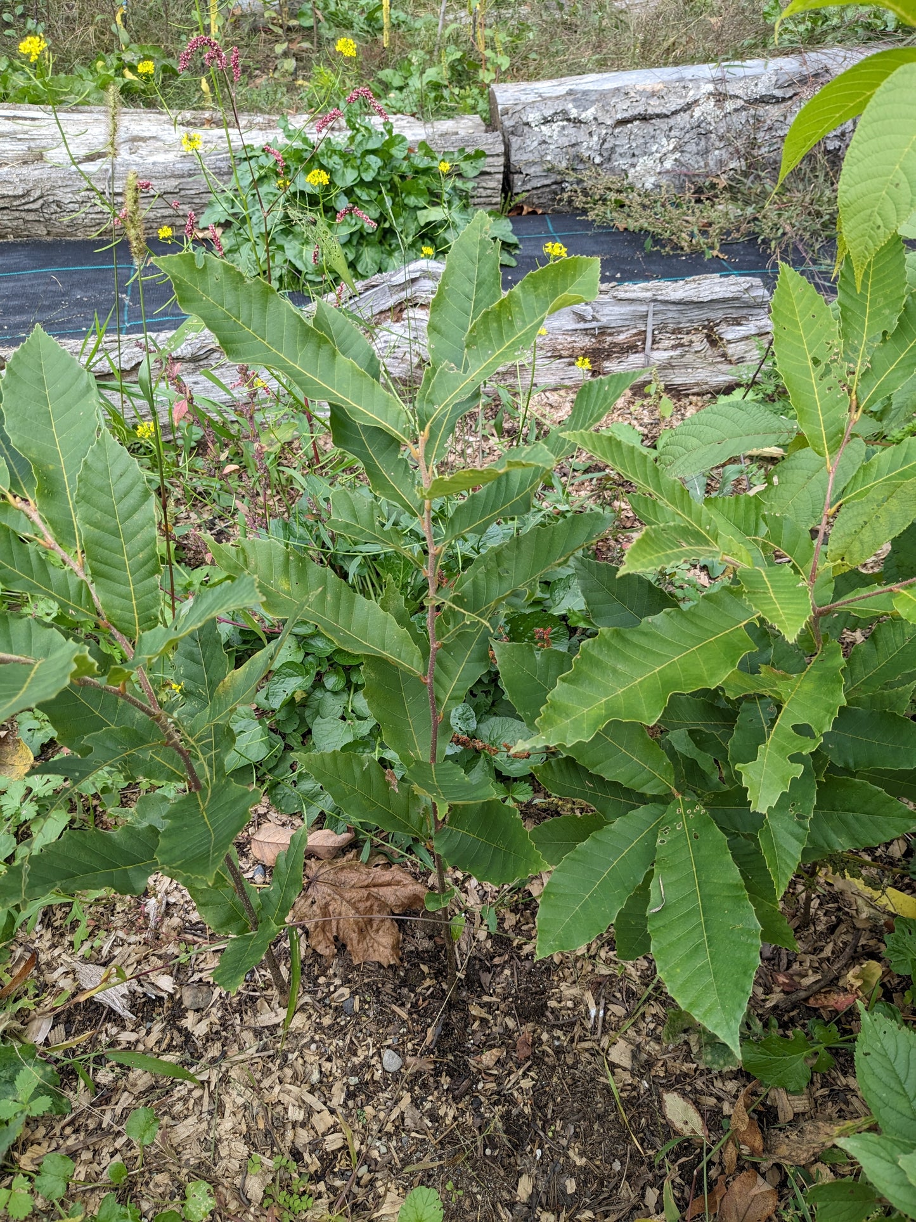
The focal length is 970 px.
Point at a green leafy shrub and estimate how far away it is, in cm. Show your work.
Pixel: (349, 200)
Edges: (203, 220), (469, 188)
Apparent size = sqrt((469 - 203)^2 + (220 - 188)^2) = 268 px
Real size: about 53.6 cm
Distance = focal length * real size / apparent size = 970 * 53.6 / 268 = 194.0 cm
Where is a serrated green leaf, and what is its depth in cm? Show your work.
Pixel: (702, 920)
Edges: (681, 798), (736, 1053)
Apparent size = sqrt((736 - 681)^2 + (1053 - 798)^2) = 261 px
Real size: about 17.7 cm
Distance = focal length * real size / apparent size = 970 * 17.7 / 261 = 65.8 cm
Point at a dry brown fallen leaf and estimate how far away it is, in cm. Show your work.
Pixel: (357, 908)
Edges: (293, 904), (421, 908)
Apparent size = sqrt((421 - 293)^2 + (908 - 904)^2) = 128 px
Real size: about 12.0 cm
Distance = focal length * real size / apparent size = 970 * 12.0 / 128 = 90.9 cm
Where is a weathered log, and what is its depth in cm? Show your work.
Pixel: (658, 121)
Edges: (508, 143), (871, 48)
Apparent size = sqrt((871 - 508)^2 + (143 - 48)^2) = 375 px
Real size: about 88.7 cm
Distance = focal length * real size / apparent size = 970 * 88.7 / 375 = 229.4 cm
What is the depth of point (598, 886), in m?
0.692
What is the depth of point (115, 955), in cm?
92.6
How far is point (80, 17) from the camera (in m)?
2.988
